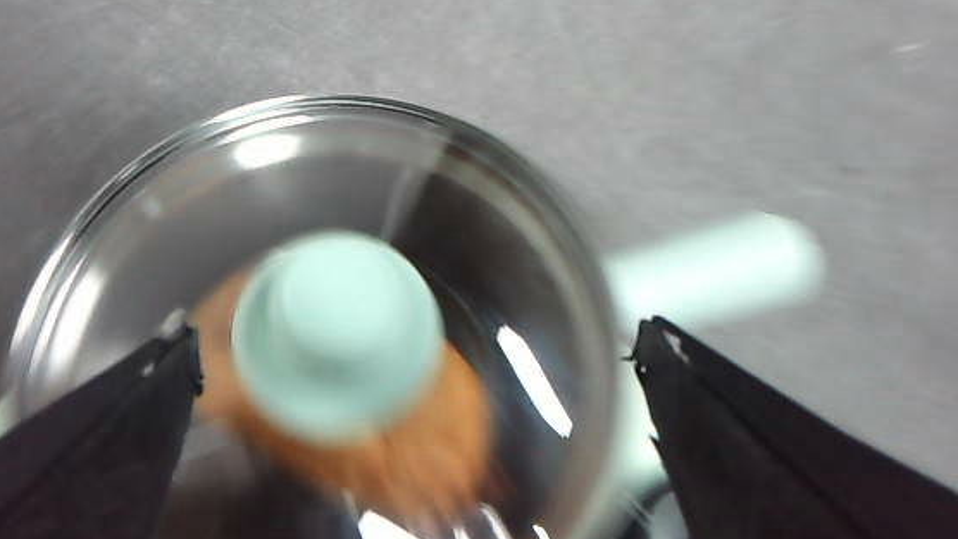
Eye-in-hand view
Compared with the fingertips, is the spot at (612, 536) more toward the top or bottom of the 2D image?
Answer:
Bottom.
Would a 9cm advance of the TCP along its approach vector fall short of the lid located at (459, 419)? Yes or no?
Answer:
No.
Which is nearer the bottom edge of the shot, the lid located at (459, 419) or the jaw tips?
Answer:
The lid located at (459, 419).
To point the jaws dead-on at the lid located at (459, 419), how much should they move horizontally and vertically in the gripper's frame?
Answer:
Right by 1.0cm and down by 6.8cm.
